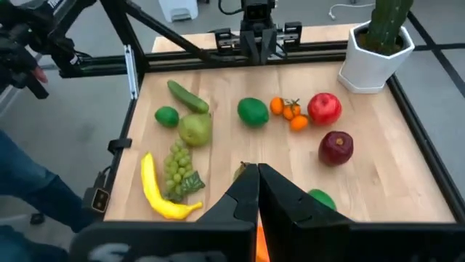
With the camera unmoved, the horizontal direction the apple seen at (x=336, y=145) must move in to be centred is left.
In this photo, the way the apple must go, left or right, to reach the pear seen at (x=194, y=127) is left.
